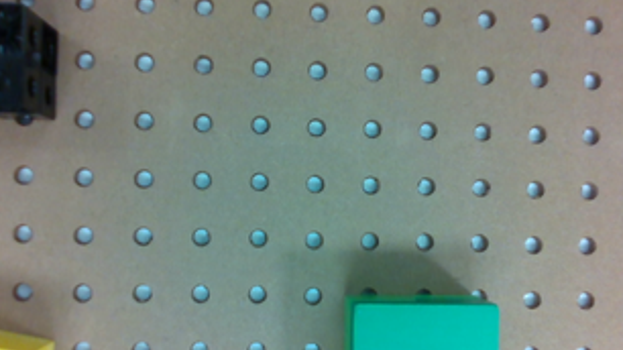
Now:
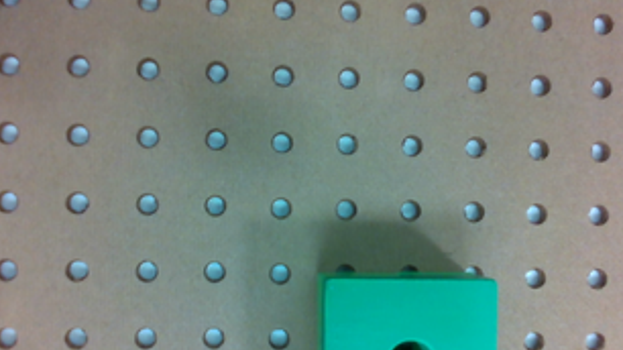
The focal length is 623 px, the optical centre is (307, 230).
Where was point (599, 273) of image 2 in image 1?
[587, 296]
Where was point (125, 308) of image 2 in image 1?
[182, 325]
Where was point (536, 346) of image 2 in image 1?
out of view
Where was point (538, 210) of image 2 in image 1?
[535, 241]
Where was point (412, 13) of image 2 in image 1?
[426, 72]
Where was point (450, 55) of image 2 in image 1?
[460, 109]
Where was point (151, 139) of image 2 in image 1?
[204, 182]
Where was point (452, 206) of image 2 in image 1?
[461, 238]
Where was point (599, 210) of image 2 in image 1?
[588, 241]
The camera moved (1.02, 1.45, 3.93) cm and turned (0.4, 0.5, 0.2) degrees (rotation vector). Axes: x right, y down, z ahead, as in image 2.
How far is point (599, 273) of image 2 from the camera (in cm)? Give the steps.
In image 1: (587, 296)
Lens distortion: small
Corrected for the turn = (587, 296) rotated by (-0.4, -0.5, -0.2) degrees = (581, 299)
Disparity in y = 299 - 273 = 26 px
Pixels from centre = 299 - 230 = 69 px
Depth = (focal length * move down - pixels from centre * move ahead) / disparity = (623 * 1.45 - 69 * 3.93) / 26 = (903.35 - 271.17) / 26 = 632.18 / 26 = 24.3 cm
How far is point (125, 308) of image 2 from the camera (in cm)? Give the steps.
In image 1: (182, 325)
Lens distortion: small
Corrected for the turn = (182, 325) rotated by (-0.4, -0.5, -0.2) degrees = (177, 330)
Disparity in x = 177 - 125 = 52 px
Pixels from centre = 177 - 307 = -130 px
Depth = (focal length * move right - pixels from centre * move ahead) / disparity = (623 * 1.02 - (-130) * 3.93) / 52 = (635.46 - (-510.9)) / 52 = 1146.36 / 52 = 22.0 cm
